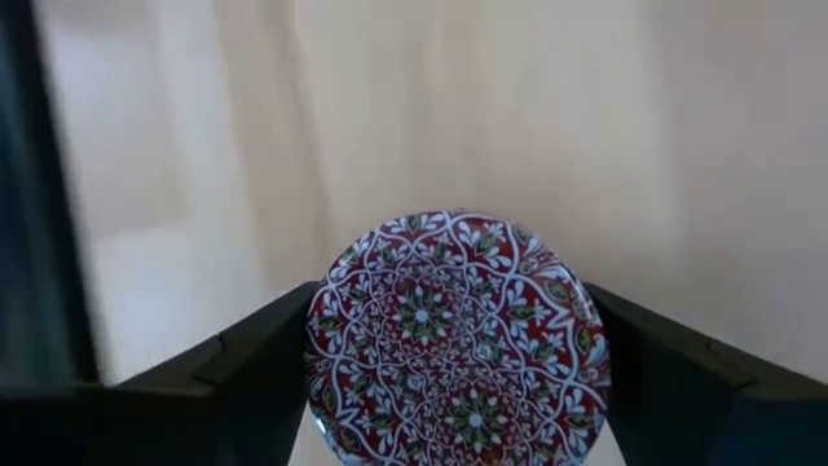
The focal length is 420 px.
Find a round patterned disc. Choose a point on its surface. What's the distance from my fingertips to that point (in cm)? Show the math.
Where the fingertips would meet: at (453, 302), depth ≈ 10.9 cm
Round patterned disc: at (458, 355), depth ≈ 7.8 cm
Ahead = object depth − fingertip depth = 7.8 − 10.9 = -3.1 cm
Right of the fingertips ≈ -0.2 cm
Down from the fingertips ≈ 0.4 cm
Straight-line distance = √(ahead² + right² + down²) = √((-3.1)² + (-0.2)² + 0.4²) = 3.1 cm
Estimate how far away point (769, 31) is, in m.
0.098
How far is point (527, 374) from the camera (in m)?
0.076
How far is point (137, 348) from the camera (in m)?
0.139
